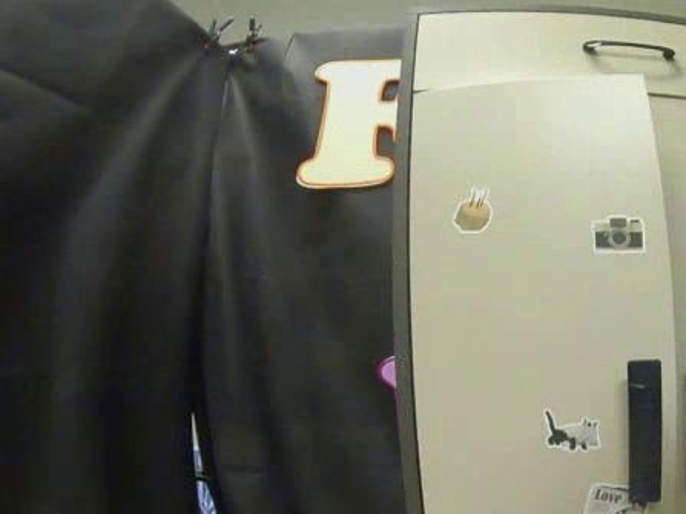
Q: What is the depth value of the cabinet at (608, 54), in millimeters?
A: 469 millimetres
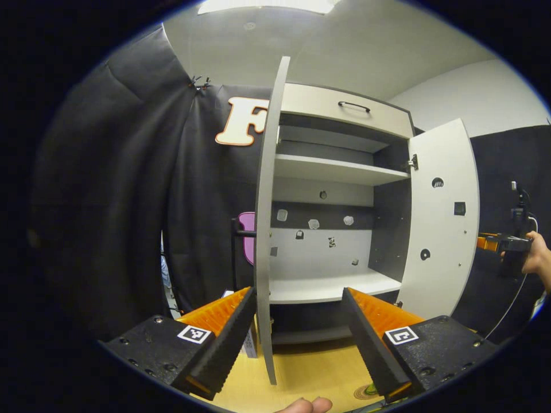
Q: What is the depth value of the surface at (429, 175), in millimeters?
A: 394 millimetres
